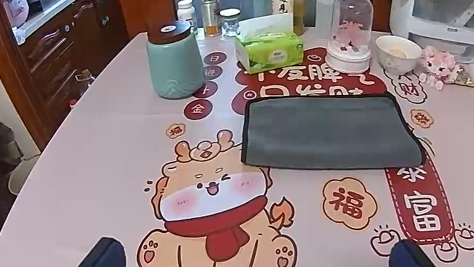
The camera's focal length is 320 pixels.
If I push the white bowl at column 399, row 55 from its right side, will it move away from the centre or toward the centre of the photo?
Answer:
Toward the centre.
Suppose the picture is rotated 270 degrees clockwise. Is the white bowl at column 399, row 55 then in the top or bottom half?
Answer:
Top.
